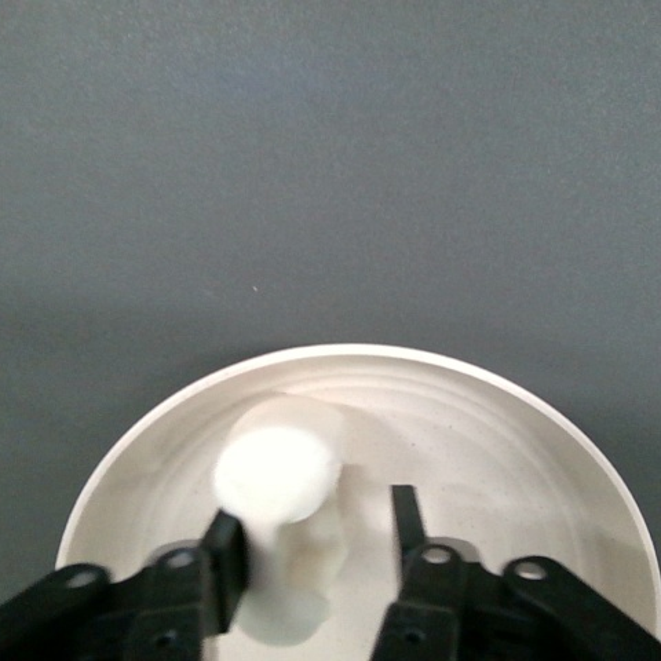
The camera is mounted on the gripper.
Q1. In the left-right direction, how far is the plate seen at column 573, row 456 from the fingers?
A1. 0.078 m to the right

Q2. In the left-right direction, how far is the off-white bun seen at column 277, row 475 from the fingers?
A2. 0.010 m to the left

